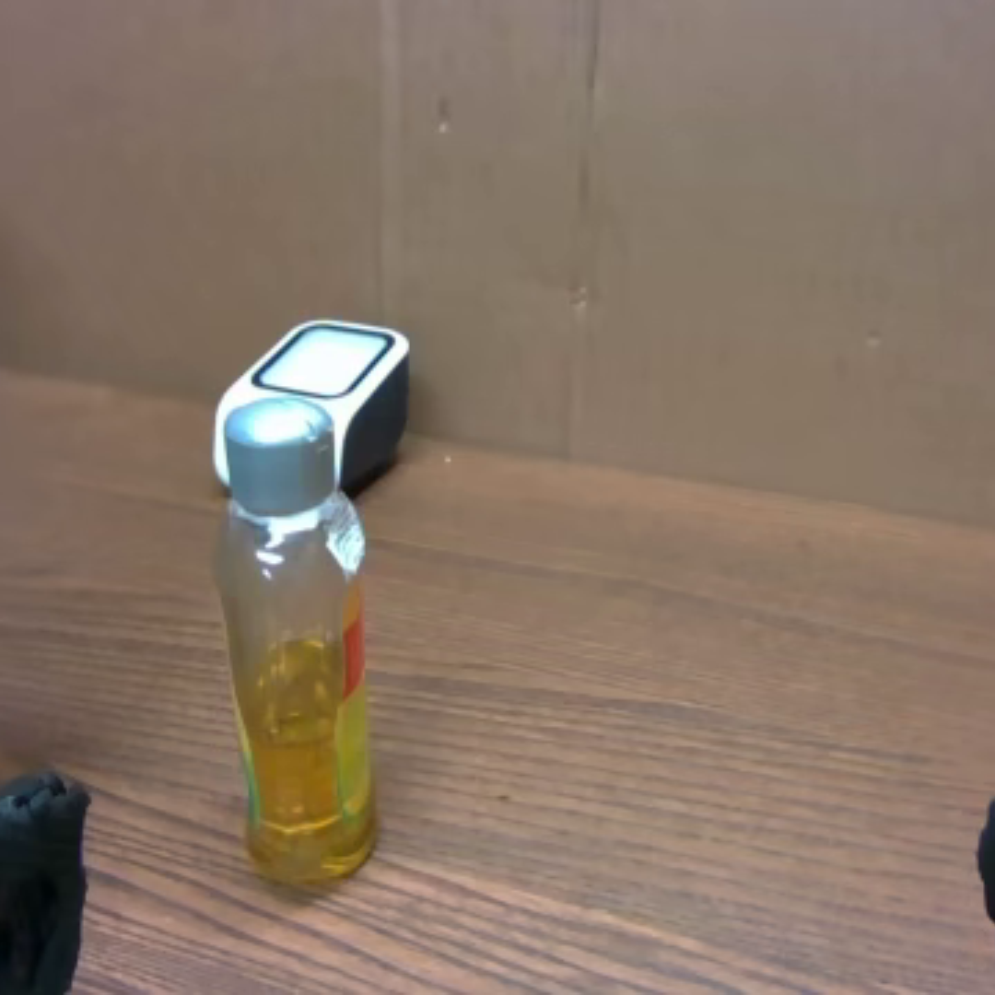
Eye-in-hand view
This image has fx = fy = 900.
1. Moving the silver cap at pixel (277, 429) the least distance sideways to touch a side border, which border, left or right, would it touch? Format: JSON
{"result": "left"}
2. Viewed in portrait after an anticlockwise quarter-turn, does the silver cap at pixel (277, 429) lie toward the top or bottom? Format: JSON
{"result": "bottom"}
